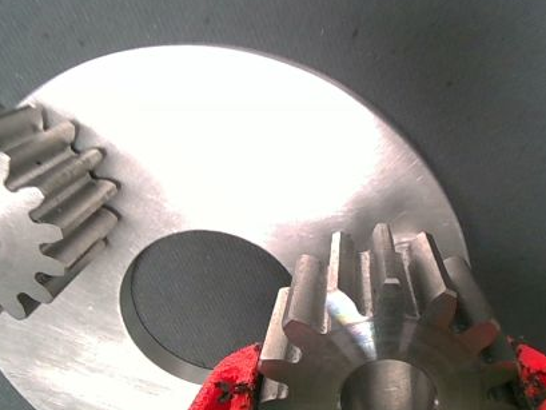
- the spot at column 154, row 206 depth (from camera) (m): 0.129
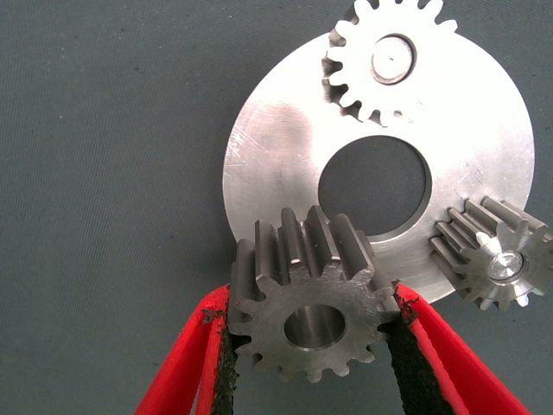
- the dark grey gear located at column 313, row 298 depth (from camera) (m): 0.077
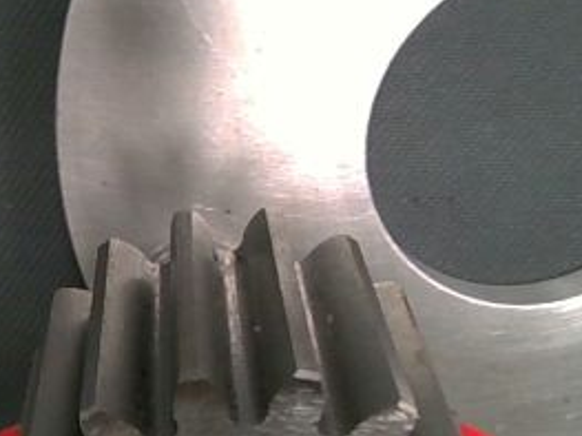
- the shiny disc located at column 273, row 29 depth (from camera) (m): 0.114
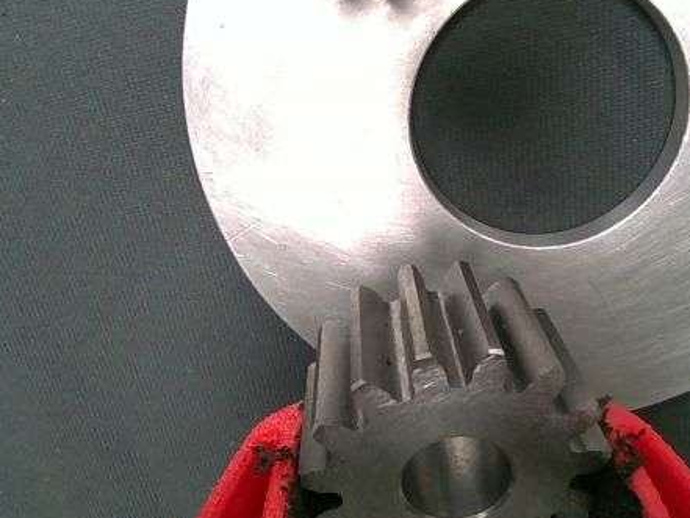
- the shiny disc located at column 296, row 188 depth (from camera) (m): 0.120
